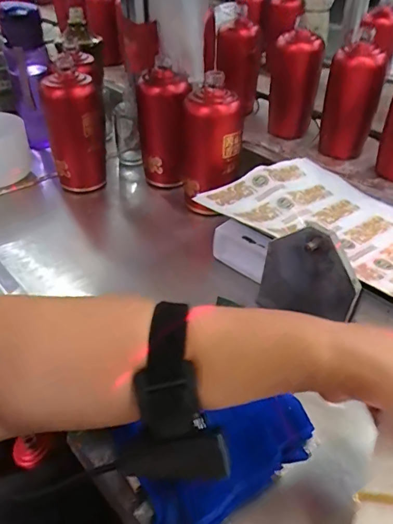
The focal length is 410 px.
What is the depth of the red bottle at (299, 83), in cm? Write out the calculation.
Endpoints: (303, 27), (282, 138)
Real size ≈ 20.1 cm
Apparent size = √((303 - 282)² + (138 - 27)²) = 113 px
Depth = focal length × real size / apparent size = 410 × 20.1 / 113 = 72.9 cm
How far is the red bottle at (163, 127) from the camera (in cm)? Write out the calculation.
Endpoints: (165, 67), (153, 186)
Real size ≈ 18.5 cm
Apparent size = √((165 - 153)² + (186 - 67)²) = 120 px
Depth = focal length × real size / apparent size = 410 × 18.5 / 120 = 63.2 cm
